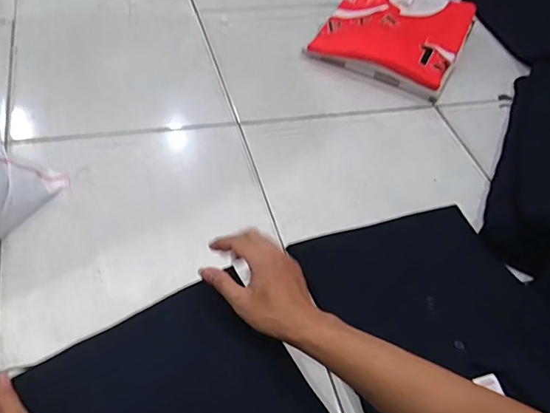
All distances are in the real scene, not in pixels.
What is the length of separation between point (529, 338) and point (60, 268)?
2.063 ft

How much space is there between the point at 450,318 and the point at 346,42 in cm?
63.6

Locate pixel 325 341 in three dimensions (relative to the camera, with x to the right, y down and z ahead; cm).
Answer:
(4.8, 13.1, 42.0)

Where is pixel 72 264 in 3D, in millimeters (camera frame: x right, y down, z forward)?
(-282, 80, 574)

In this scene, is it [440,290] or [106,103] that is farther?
[106,103]

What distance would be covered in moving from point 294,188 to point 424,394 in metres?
0.429

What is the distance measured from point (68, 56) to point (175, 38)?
0.798 feet

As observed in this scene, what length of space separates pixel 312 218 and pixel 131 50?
1.996 ft

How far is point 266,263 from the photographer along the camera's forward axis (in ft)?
1.495

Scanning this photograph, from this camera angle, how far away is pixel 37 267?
1.841 ft

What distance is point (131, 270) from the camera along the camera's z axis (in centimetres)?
58.8

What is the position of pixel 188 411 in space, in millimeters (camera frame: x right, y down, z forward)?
(-83, 197, 392)

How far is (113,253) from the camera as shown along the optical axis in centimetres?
60.0

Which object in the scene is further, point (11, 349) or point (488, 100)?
point (488, 100)

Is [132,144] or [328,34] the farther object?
[328,34]

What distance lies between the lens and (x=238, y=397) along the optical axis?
410mm

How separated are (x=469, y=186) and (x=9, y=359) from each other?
2.444 feet

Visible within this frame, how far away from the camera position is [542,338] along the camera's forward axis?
0.601 metres

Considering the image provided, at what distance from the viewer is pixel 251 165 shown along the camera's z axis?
2.482 feet

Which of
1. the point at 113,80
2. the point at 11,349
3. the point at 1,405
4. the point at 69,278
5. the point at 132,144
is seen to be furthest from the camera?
the point at 113,80

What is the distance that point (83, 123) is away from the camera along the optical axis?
93.9 centimetres

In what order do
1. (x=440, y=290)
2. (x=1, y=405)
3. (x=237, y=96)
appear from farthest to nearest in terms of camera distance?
(x=237, y=96) > (x=440, y=290) > (x=1, y=405)

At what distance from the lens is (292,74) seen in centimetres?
96.3
